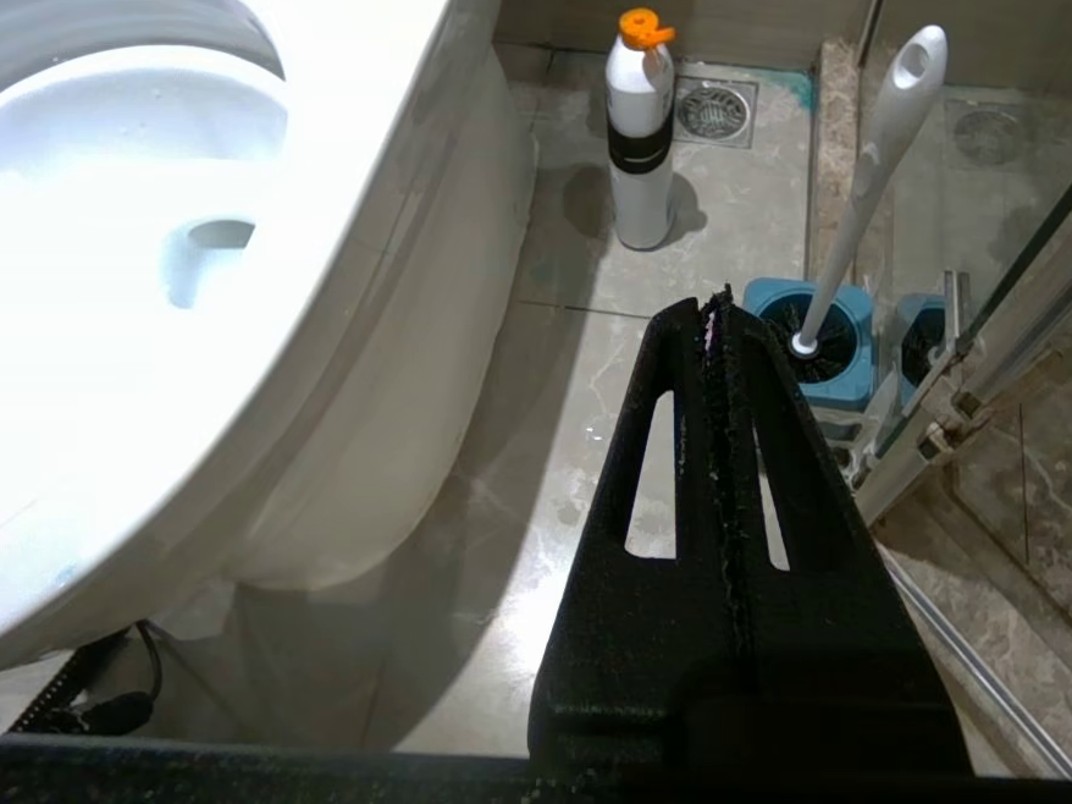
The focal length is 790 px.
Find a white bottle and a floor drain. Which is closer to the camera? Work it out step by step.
White bottle: at (637, 60), depth ≈ 61.5 cm
Floor drain: at (713, 99), depth ≈ 89.8 cm
Depths: 61.5 < 89.8
Answer: white bottle
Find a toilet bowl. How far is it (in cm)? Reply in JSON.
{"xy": [187, 142], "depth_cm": 55.0}
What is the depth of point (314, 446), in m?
0.447
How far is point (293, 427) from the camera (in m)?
0.385
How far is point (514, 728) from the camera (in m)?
0.634
